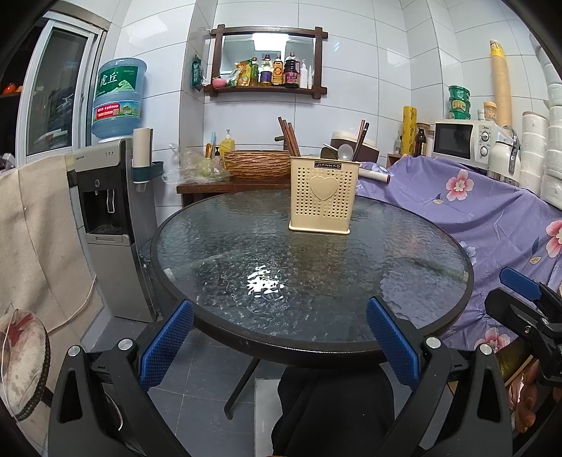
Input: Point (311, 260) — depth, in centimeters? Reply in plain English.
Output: The distance from the camera to point (311, 260) is 35.3 centimeters.
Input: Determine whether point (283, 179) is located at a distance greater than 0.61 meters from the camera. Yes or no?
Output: yes
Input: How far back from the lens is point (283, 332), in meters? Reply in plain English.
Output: From the viewpoint of this photo, point (283, 332) is 0.211 meters away.
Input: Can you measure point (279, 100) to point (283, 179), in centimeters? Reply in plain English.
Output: Going straight from point (279, 100) to point (283, 179) covers 59.9 centimeters.
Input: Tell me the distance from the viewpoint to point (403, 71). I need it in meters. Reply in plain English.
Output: In this image, the depth of point (403, 71) is roughly 1.070 meters.
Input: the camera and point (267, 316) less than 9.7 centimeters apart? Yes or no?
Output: no
